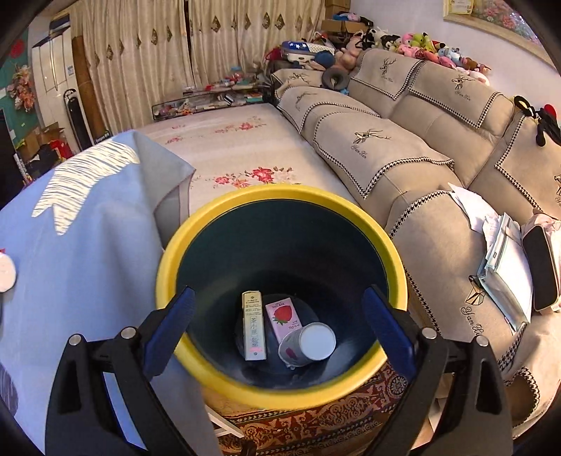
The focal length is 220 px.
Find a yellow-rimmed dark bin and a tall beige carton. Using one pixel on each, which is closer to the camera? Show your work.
Yellow-rimmed dark bin: at (281, 196), depth ≈ 25.5 cm
Tall beige carton: at (253, 324), depth ≈ 31.0 cm
Comparison: 25.5 < 31.0
Closer: yellow-rimmed dark bin
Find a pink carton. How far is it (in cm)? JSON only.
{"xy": [282, 317], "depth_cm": 35.1}
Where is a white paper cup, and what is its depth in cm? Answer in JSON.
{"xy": [309, 344], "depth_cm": 25.3}
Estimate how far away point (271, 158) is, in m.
1.202
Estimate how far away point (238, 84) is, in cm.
190.2
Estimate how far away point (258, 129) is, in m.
1.489
